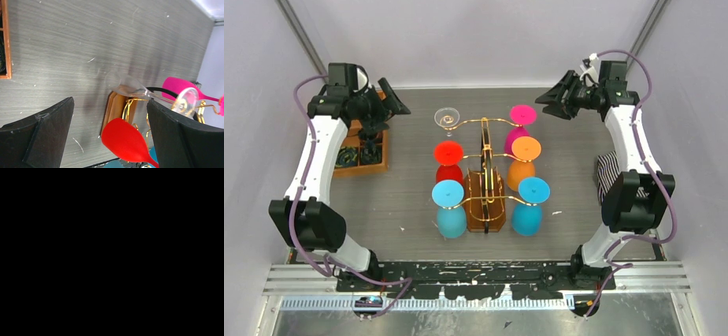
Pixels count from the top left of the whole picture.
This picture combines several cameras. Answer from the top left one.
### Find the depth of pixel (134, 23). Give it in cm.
44.5

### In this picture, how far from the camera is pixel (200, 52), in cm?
72.7

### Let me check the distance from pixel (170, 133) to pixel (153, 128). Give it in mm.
37

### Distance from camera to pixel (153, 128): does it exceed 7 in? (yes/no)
No.

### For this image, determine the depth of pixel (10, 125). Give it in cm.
7.1

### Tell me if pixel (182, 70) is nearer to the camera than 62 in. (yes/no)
Yes.

